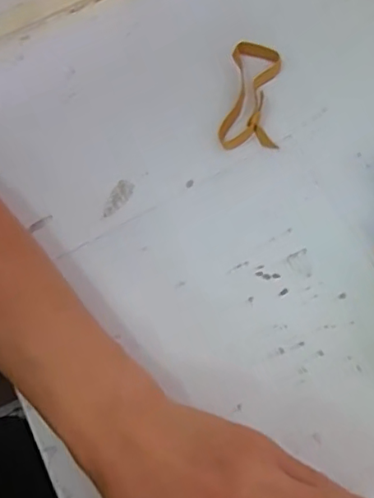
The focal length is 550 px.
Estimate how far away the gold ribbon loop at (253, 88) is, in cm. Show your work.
Edge pixels: (242, 40), (236, 147)
True size: about 7.8 cm
Apparent size = sqrt((242 - 236)^2 + (147 - 40)^2) = 107 px
Distance = focal length * true size / apparent size = 550 * 7.8 / 107 = 40.1 cm
